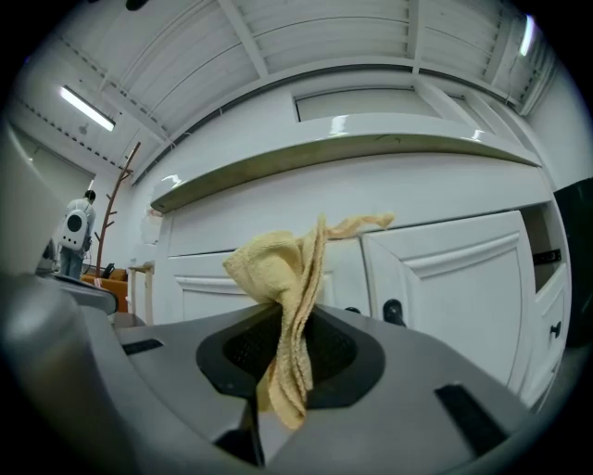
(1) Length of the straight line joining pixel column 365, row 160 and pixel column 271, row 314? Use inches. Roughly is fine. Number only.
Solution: 7
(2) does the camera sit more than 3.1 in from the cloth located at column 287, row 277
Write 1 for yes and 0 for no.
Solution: 1
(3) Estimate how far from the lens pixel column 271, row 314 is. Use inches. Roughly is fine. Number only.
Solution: 3
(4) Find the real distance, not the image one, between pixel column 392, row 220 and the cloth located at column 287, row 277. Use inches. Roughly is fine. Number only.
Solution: 4
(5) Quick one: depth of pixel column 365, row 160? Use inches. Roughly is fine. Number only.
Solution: 6
